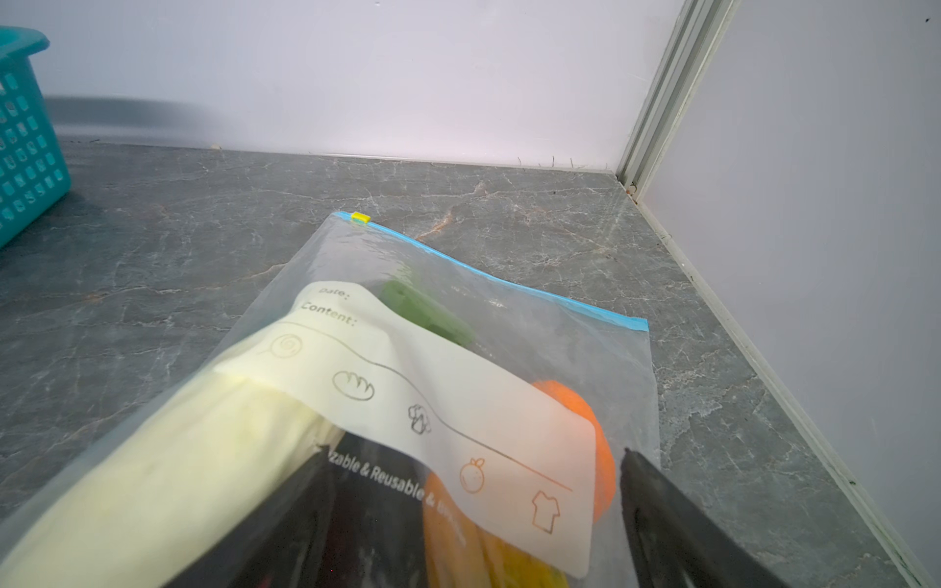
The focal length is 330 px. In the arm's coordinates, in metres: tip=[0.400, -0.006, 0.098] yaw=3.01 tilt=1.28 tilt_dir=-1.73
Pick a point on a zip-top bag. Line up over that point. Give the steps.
Zip-top bag: pixel (513, 314)
Spot straight below the gripper: (458, 542)
Error right in the picture ≈ 0.039 m
Error up in the picture ≈ 0.133 m
Picture right, in the arm's axes = (cos(yaw), sin(yaw)) = (cos(3.01), sin(3.01)) = (-0.991, 0.131)
Picture up, in the arm's axes = (-sin(yaw), cos(yaw)) = (-0.131, -0.991)
Move = error right × picture right + error up × picture up = 0.039 × (-0.991, 0.131) + 0.133 × (-0.131, -0.991) = (-0.056, -0.127) m
New position = tip + move = (0.400, -0.006) + (-0.056, -0.127) = (0.344, -0.133) m
Distance to move = √((-0.056)² + (-0.127)²) = 0.139 m
Lined up to begin with (within 0.02 m)? 0.139 ≥ 0.02, so no
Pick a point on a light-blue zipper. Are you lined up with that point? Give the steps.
Light-blue zipper: pixel (513, 285)
Spot straight below the gripper: (458, 542)
Error right in the picture ≈ 0.041 m
Error up in the picture ≈ 0.163 m
Picture right, in the arm's axes = (cos(yaw), sin(yaw)) = (cos(3.01), sin(3.01)) = (-0.991, 0.131)
Picture up, in the arm's axes = (-sin(yaw), cos(yaw)) = (-0.131, -0.991)
Move = error right × picture right + error up × picture up = 0.041 × (-0.991, 0.131) + 0.163 × (-0.131, -0.991) = (-0.062, -0.156) m
New position = tip + move = (0.400, -0.006) + (-0.062, -0.156) = (0.338, -0.162) m
Distance to move = √((-0.062)² + (-0.156)²) = 0.168 m
Lined up (within 0.02 m)? 0.168 ≥ 0.02, so no
